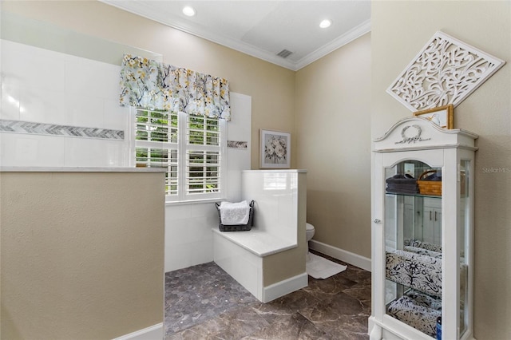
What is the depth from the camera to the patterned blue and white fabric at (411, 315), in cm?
132.0
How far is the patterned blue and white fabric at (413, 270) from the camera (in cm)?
129.6
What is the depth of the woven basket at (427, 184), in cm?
124.4
